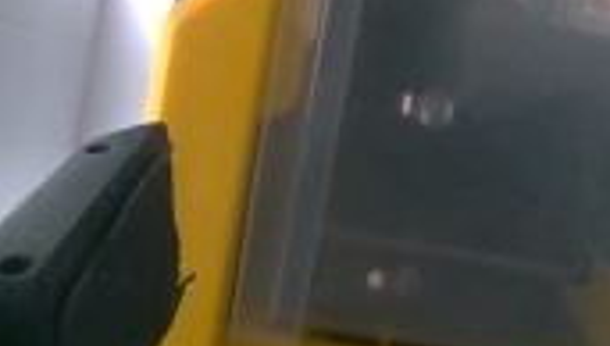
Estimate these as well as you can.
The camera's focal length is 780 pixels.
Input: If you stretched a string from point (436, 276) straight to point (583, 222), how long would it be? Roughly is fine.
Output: 3 cm.
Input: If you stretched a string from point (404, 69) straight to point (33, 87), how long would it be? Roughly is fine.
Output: 363 cm.
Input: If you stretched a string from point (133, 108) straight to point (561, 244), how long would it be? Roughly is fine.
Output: 390 cm.
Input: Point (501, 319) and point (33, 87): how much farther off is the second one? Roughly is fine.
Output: 339 cm.
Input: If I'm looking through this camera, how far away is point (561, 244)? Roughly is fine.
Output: 13 cm.
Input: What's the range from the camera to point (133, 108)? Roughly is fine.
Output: 391 cm.
